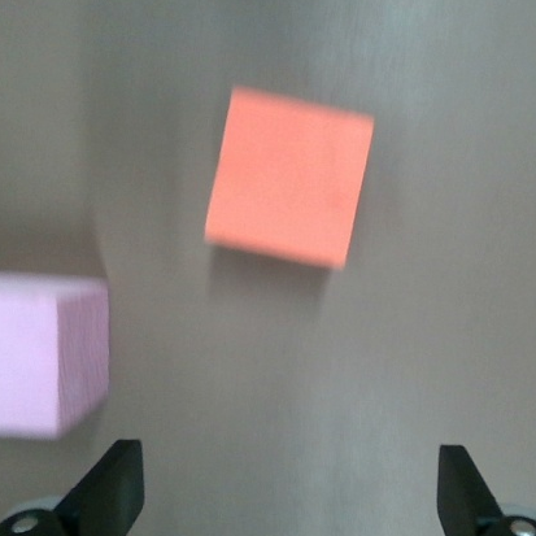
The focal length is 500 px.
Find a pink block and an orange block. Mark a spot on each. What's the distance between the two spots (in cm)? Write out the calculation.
Pink block: pixel (8, 353), depth ≈ 21.0 cm
Orange block: pixel (290, 175), depth ≈ 20.6 cm
Difference in the image plane ≈ 14.0 cm
Depth difference = 21.0 - 20.6 = 0.4 cm
Total distance = sqrt(difference in the image plane^2 + depth difference^2) = sqrt(14.0^2 + 0.4^2) = 14.0 cm
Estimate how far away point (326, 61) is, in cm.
26.1
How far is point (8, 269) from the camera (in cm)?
26.7
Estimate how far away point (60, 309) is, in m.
0.214
